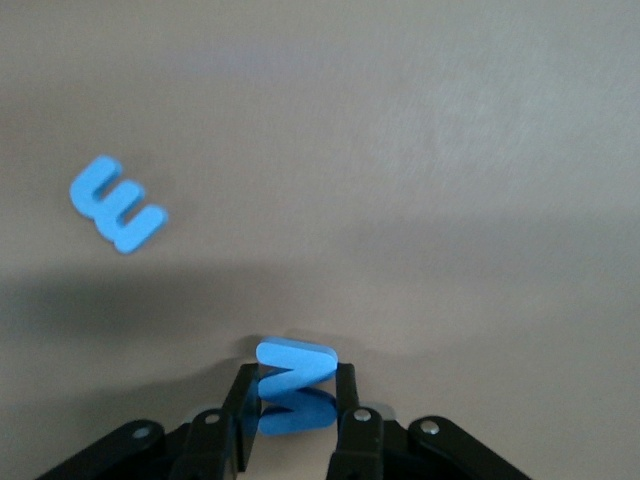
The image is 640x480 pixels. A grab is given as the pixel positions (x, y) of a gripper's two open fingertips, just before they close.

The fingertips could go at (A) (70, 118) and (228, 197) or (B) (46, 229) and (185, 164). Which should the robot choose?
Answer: B

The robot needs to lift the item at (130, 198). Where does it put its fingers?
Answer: [[82, 243], [161, 167]]

